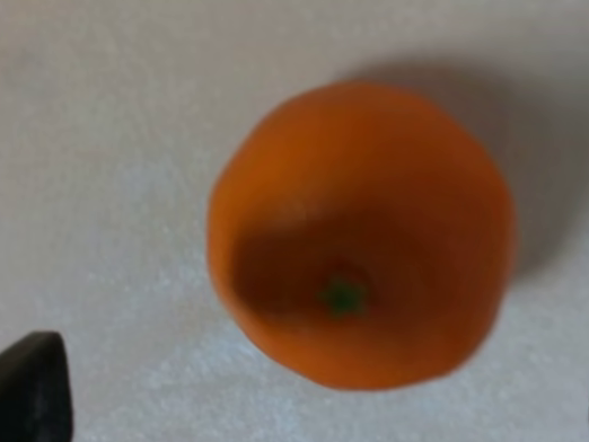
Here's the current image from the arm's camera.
Q1. Measure the fruit at pixel (x=361, y=237) to pixel (x=130, y=90), straight line. No need to be exact.
A1. 93 millimeters

Q2. Range to pixel (x=554, y=236)? No need to be exact.
A2. 194 millimeters

Q3. Looking at this photo, what's the depth of the fruit at pixel (x=361, y=237)? No need to be exact.
A3. 138 millimeters

Q4. What depth does the camera see pixel (x=130, y=90) at? No need to be exact.
A4. 196 millimeters

Q5. Find the depth of pixel (x=551, y=426). No need to be exact.
A5. 219 millimeters

Q6. Distance from pixel (x=167, y=327) to pixel (x=341, y=352)? No need to be exact.
A6. 94 millimeters

Q7. What is the true 3D distance from pixel (x=554, y=236) to pixel (x=420, y=237)? No need to be exact.
A7. 73 millimeters

Q8. Need the closer of pixel (x=68, y=430) and pixel (x=167, y=327) to the camera.
A8. pixel (x=68, y=430)

